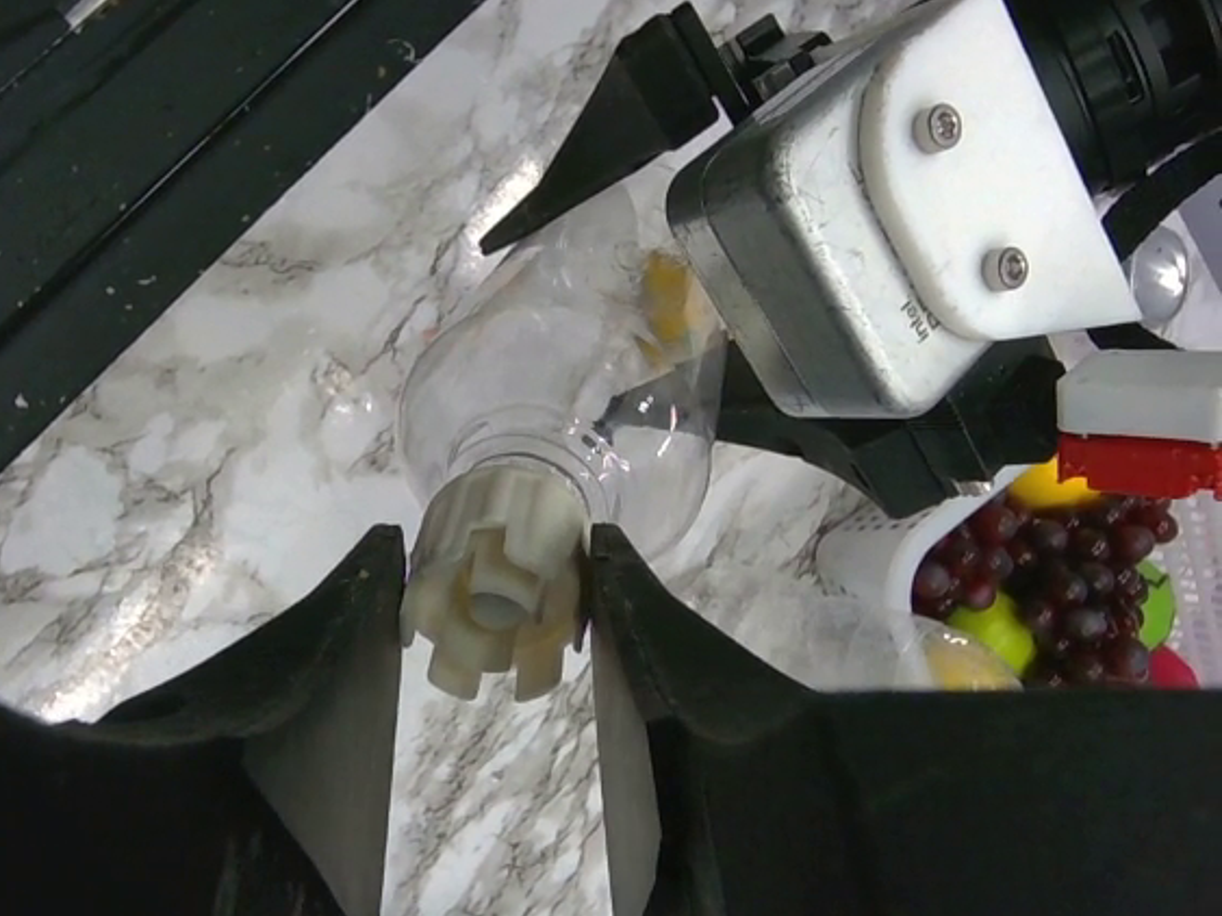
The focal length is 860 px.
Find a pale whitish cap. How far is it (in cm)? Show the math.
Location: (491, 598)
Endpoints: (485, 671), (503, 468)
Span in the image = sqrt((503 - 485)^2 + (671 - 468)^2) = 204 px
Real span ≈ 3.4 cm
Distance = focal length * real span / span in the image = 860 * 3.4 / 204 = 14.3 cm
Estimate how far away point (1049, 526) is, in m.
0.491
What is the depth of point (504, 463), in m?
0.152
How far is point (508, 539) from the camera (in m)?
0.137
